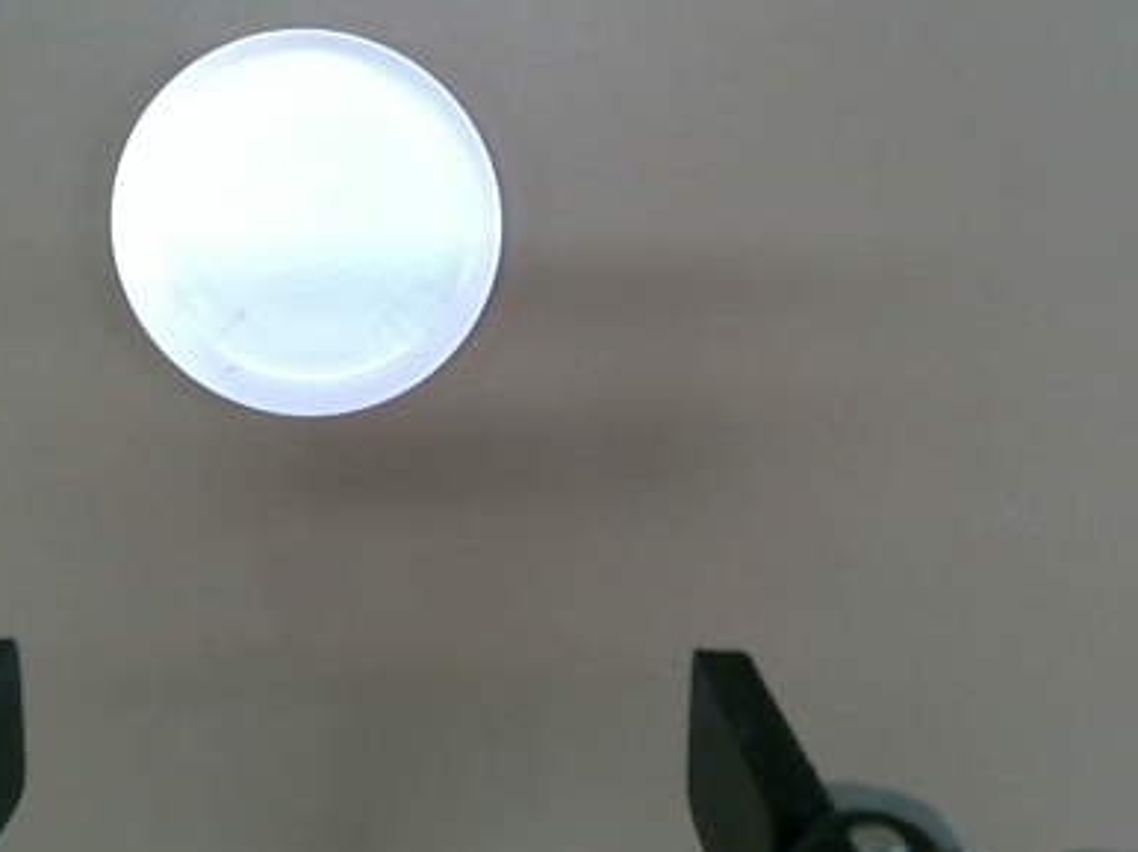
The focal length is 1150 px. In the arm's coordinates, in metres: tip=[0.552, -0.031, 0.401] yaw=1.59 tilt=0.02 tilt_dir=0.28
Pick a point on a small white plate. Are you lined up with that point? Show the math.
Small white plate: at (308, 222)
Where the gripper would land: (407, 276)
Offset right in the image ≈ -0.047 m
Offset up in the image ≈ 0.027 m
Image right, in the arm's axes = (cos(yaw), sin(yaw)) = (cos(1.59), sin(1.59)) = (-0.019, 1.000)
Image up, in the arm's axes = (-sin(yaw), cos(yaw)) = (-1.000, -0.019)
Move = offset right · image right + offset up · image up = -0.047 · (-0.019, 1.000) + 0.027 · (-1.000, -0.019) = (-0.026, -0.048) m
New position = tip + move = (0.552, -0.031) + (-0.026, -0.048) = (0.526, -0.079) m
Length of the move = √((-0.026)² + (-0.048)²) = 0.055 m
Lined up (within 0.02 m)? 0.055 ≥ 0.02, so no
